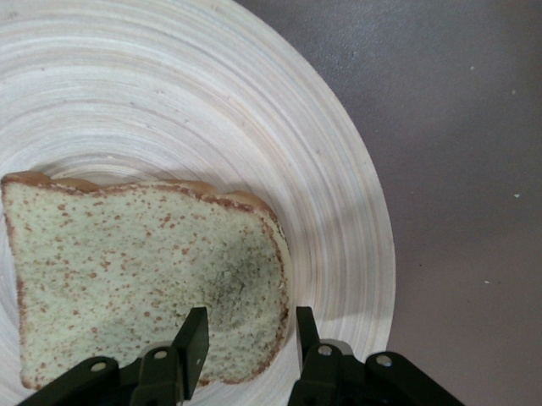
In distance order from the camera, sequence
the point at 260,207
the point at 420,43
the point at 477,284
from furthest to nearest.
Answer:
the point at 477,284, the point at 420,43, the point at 260,207

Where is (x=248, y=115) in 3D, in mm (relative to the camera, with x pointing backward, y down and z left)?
(-152, -41, 11)

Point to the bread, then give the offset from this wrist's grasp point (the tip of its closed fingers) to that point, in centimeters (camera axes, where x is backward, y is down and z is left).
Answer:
[127, 271], offset (-0.4, -2.5, 6.4)

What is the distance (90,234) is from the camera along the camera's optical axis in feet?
0.536

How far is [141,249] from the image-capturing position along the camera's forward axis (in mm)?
164

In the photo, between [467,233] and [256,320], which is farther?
[467,233]

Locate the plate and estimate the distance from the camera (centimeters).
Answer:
(254,110), 15.1 centimeters

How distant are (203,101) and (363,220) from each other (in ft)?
0.307

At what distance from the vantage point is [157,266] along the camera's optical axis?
16.6 centimetres

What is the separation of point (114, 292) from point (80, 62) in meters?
0.114

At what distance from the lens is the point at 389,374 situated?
10.0 cm

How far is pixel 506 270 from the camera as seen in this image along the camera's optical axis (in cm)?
20.0

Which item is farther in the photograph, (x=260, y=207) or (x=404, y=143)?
(x=404, y=143)

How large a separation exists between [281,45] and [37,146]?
132mm

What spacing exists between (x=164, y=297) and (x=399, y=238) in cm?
13.8

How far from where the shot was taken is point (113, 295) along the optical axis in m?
0.171

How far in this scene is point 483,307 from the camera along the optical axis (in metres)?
0.205

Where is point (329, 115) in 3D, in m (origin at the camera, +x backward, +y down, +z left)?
(-0.143, -0.039, -0.025)

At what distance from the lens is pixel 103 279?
16.9cm
